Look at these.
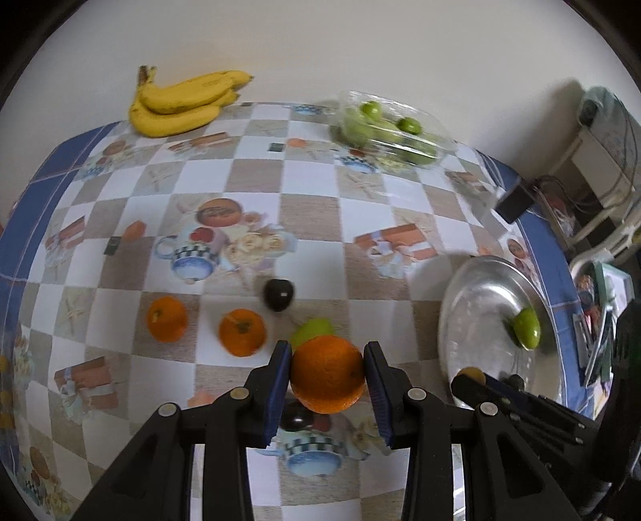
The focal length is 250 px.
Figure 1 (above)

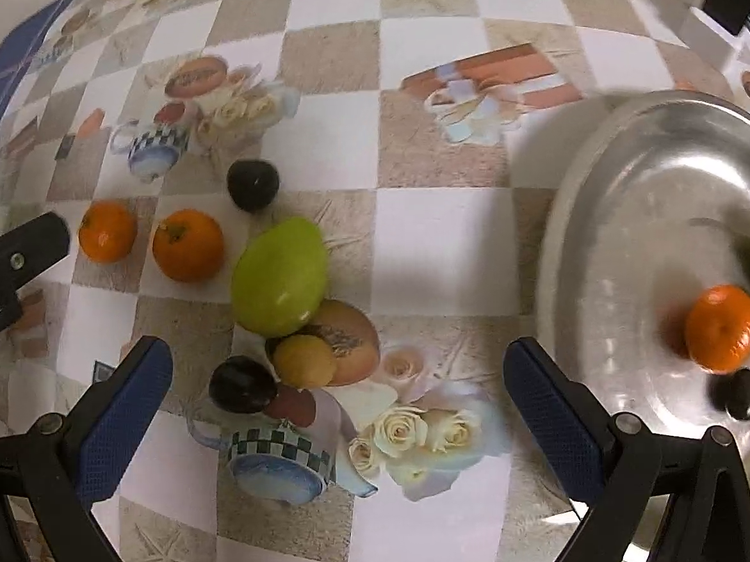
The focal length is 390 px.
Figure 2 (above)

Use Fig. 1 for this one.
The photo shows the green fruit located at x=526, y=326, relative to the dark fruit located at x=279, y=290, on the right.
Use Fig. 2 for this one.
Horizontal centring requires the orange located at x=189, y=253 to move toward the right.
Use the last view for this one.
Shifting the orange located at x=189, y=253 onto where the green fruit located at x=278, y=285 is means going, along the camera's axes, 45 mm right, 10 mm down and 22 mm back.
